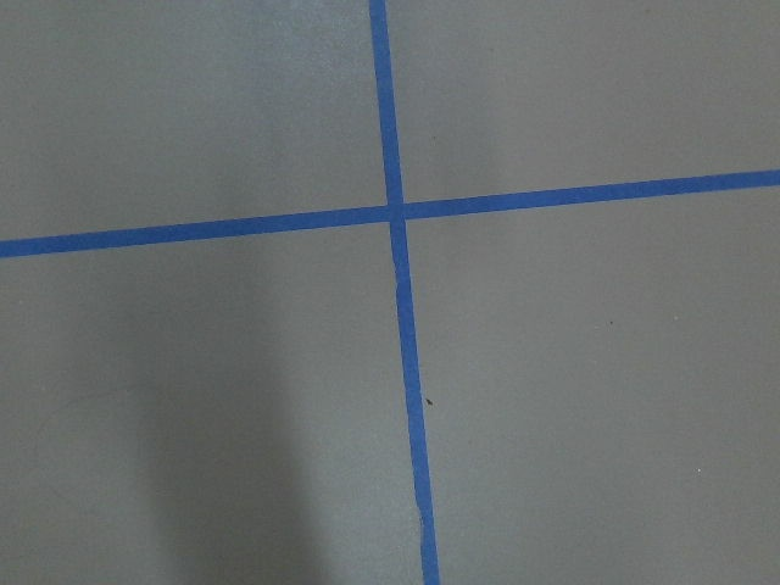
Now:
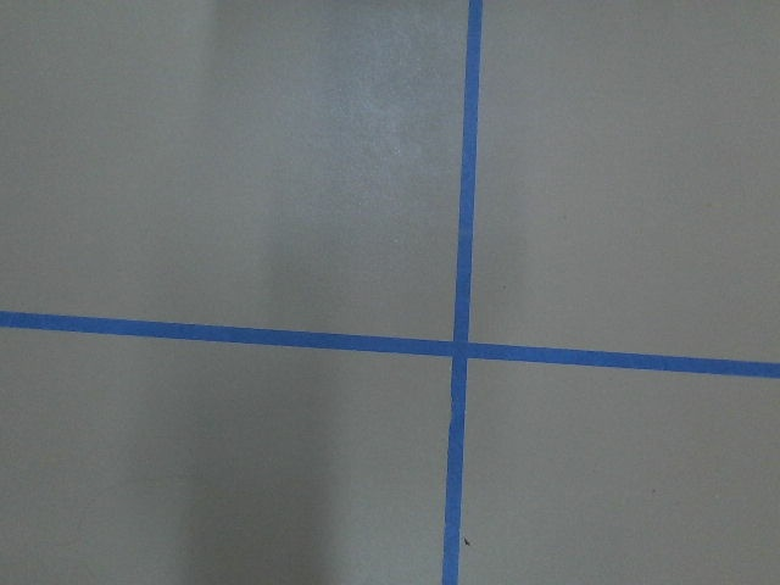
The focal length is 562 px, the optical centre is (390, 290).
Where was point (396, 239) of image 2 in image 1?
[309, 103]
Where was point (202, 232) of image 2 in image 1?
[94, 128]
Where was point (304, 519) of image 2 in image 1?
[263, 408]
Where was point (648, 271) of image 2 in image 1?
[586, 96]
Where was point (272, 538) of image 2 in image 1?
[234, 430]
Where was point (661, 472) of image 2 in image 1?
[617, 304]
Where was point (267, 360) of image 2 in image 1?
[193, 255]
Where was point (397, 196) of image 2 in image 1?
[302, 54]
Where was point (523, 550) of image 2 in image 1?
[487, 401]
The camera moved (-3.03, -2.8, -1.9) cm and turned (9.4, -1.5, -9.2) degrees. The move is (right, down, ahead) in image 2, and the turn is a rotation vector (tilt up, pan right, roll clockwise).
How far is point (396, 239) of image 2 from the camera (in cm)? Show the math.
Same point in image 1: (309, 103)
Lens distortion: small
Corrected for the turn = (309, 103) rotated by (-9.4, 1.5, 9.2) degrees = (349, 192)
Shift in x = 349 - 396 = -47 px
Pixels from centre = 349 - 390 = -41 px
Depth = (focal length · move right - pixels from centre · move ahead) / shift = (562 · (-3.03) - (-41) · (-1.9)) / (-47) = (-1702.86 - 77.9) / (-47) = -1780.76 / (-47) = 37.9 cm
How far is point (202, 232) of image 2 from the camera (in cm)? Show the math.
Same point in image 1: (94, 128)
Lens distortion: small
Corrected for the turn = (94, 128) rotated by (-9.4, 1.5, 9.2) degrees = (144, 184)
Shift in x = 144 - 202 = -58 px
Pixels from centre = 144 - 390 = -246 px
Depth = (focal length · move right - pixels from centre · move ahead) / shift = (562 · (-3.03) - (-246) · (-1.9)) / (-58) = (-1702.86 - 467.4) / (-58) = -2170.26 / (-58) = 37.4 cm
